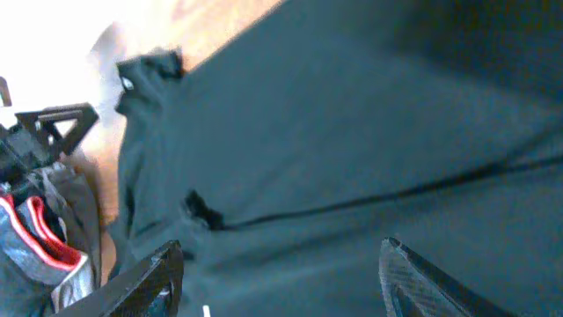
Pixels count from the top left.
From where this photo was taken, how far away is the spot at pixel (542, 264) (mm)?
175 millimetres
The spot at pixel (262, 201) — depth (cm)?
30.2 centimetres
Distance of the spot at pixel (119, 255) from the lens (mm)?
482 millimetres
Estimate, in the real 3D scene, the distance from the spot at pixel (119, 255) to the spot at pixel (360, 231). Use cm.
43.0 centimetres
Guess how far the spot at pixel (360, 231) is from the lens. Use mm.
241 millimetres
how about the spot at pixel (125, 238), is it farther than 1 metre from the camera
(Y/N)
N
